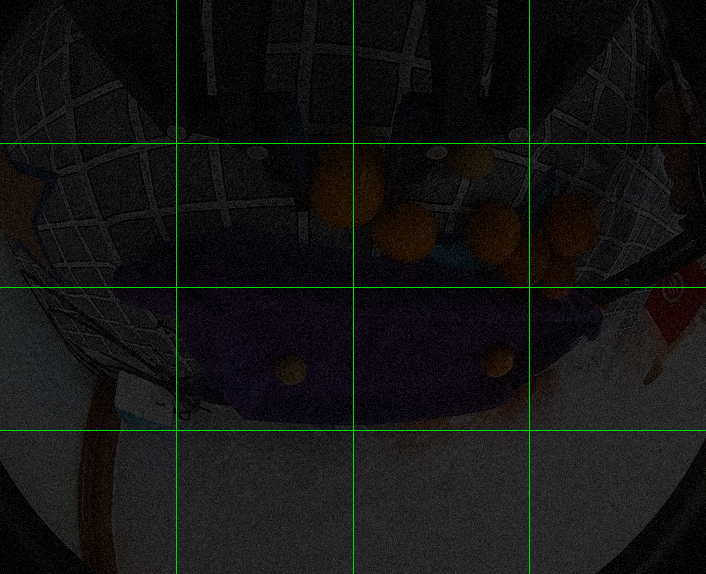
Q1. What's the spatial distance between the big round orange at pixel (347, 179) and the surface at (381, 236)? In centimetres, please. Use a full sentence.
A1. The big round orange at pixel (347, 179) and the surface at (381, 236) sit about 4.2 centimetres from each other.

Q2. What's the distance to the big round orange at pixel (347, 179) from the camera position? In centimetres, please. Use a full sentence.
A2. In this image, the depth of the big round orange at pixel (347, 179) is roughly 9.4 centimetres.

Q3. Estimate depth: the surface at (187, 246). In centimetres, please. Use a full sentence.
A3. The distance between the lens and the surface at (187, 246) is 13.8 centimetres.

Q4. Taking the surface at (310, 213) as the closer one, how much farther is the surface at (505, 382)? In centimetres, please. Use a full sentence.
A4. The depth of the surface at (505, 382) exceeds that of the surface at (310, 213) by 13.2 centimetres.

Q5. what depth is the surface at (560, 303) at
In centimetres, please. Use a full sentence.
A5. The camera's distance to the surface at (560, 303) comes out to 17.3 centimetres.

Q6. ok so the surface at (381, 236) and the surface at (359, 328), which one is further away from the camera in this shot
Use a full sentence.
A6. When the surface at (381, 236) and the surface at (359, 328) are compared by camera distance, the farther is the surface at (359, 328).

